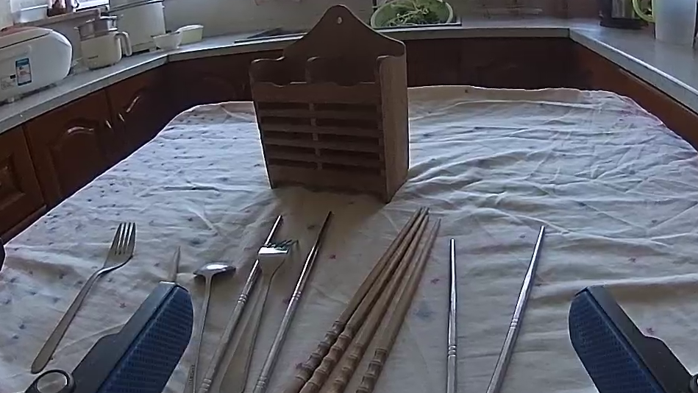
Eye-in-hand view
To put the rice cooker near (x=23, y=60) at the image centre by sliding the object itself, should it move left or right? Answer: right
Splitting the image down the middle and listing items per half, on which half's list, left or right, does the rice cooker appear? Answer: left
